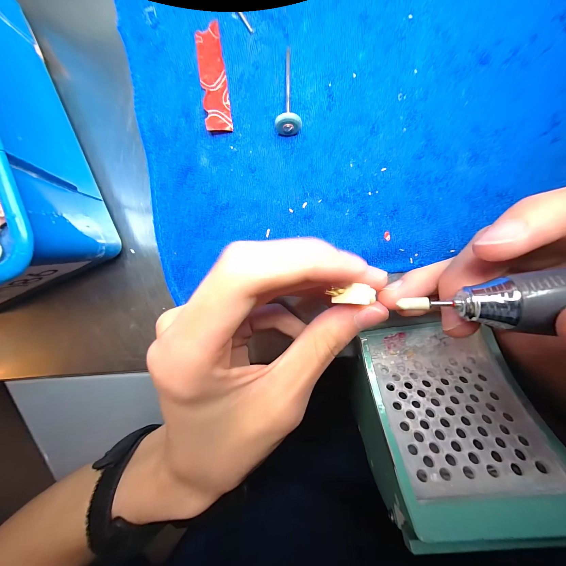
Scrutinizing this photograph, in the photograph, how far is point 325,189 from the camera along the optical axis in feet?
0.47

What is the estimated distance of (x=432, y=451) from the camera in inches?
4.51

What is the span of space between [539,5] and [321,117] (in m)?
0.12

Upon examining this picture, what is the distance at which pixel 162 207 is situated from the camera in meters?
0.15

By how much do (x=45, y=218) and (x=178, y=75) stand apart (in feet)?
0.37

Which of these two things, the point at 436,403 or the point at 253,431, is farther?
the point at 436,403

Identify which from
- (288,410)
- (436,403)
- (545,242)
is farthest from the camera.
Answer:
(436,403)

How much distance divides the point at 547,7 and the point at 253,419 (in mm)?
257

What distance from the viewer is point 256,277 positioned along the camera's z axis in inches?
2.98

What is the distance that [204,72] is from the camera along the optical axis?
14.0 centimetres

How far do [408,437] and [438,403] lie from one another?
0.03 meters

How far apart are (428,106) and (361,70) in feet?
0.14

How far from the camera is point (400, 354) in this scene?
14.6cm

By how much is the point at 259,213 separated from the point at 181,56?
10.3 cm

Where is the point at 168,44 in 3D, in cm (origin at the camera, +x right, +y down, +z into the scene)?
(-6.8, -14.3, 14.2)

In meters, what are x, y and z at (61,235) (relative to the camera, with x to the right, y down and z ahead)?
(-0.104, -0.022, 0.112)

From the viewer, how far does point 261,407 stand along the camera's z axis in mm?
102

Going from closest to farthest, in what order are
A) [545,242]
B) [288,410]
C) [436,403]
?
1. [545,242]
2. [288,410]
3. [436,403]

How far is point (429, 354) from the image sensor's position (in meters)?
0.14

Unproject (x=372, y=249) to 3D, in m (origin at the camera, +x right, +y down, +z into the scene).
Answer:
(0.055, -0.020, 0.145)

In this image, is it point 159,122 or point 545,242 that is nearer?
point 545,242

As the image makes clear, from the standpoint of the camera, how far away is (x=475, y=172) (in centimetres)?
13.8

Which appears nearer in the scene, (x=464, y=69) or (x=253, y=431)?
(x=253, y=431)
